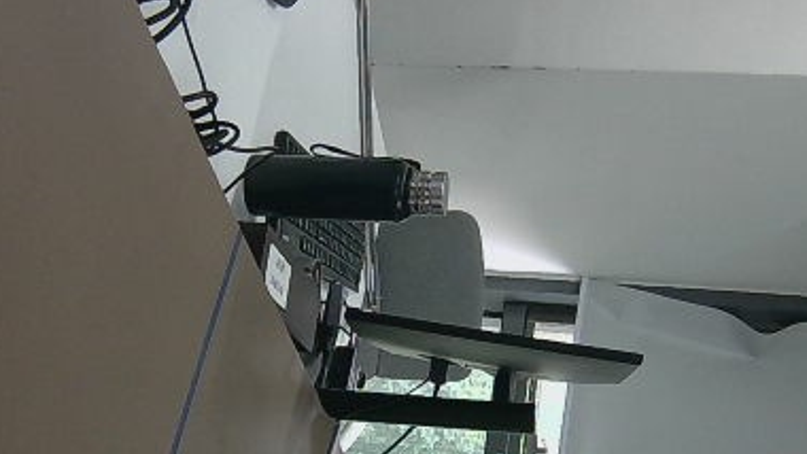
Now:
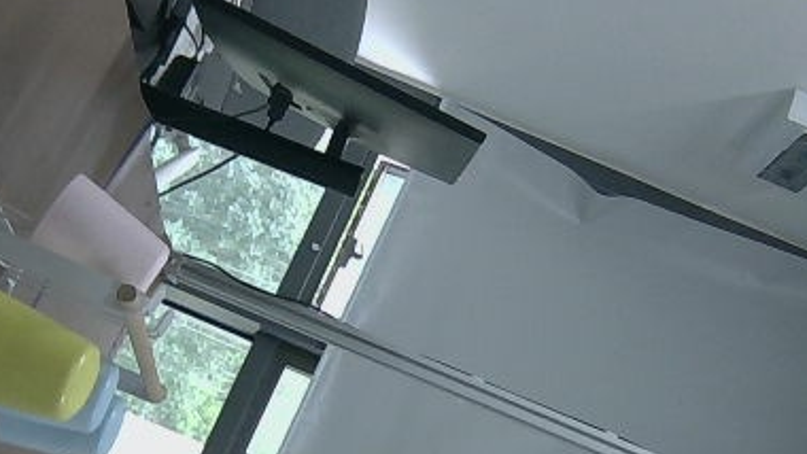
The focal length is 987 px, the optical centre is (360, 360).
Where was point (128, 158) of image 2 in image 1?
out of view
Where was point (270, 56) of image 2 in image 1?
[424, 343]
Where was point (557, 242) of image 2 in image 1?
[735, 381]
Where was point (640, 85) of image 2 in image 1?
[762, 212]
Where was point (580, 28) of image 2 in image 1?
[684, 182]
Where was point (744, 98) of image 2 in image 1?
out of view
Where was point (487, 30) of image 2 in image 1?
[596, 212]
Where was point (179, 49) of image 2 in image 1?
[336, 345]
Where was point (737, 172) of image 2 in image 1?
out of view
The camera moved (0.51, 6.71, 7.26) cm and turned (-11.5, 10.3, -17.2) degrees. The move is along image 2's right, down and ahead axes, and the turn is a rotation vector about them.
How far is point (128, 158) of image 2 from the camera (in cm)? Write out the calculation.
In image 1: out of view, so can't triangulate
Depth by eye ≈ 107.3 cm
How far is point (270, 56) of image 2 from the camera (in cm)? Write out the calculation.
In image 1: (424, 343)
Lens distortion: small
Corrected for the turn = (424, 343) rotated by (11.5, -10.3, 17.2) degrees = (280, 137)
Shift in y = 137 - 56 = 81 px
Pixels from centre = 137 - 360 = -223 px
Depth = (focal length * move down - pixels from centre * move ahead) / shift = (987 * 6.71 - (-223) * 7.26) / 81 = (6622.77 - (-1618.98)) / 81 = 8241.75 / 81 = 101.8 cm
